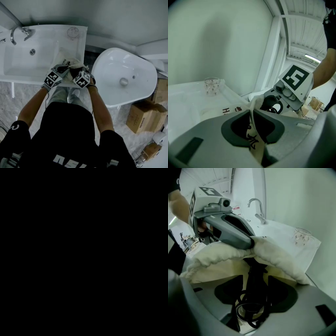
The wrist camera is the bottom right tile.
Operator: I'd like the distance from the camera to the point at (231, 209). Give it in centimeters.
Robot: The distance between the lens and the point at (231, 209) is 10.8 centimeters.
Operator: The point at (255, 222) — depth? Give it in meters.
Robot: The range from the camera to the point at (255, 222) is 0.599 meters.
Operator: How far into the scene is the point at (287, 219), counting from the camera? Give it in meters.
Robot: The point at (287, 219) lies at roughly 0.374 meters from the camera.
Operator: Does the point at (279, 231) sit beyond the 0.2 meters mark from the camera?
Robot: Yes.
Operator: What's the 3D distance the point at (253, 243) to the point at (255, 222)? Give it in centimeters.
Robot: The point at (253, 243) and the point at (255, 222) sit about 62.7 centimeters from each other.
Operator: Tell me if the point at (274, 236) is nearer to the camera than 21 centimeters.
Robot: No.
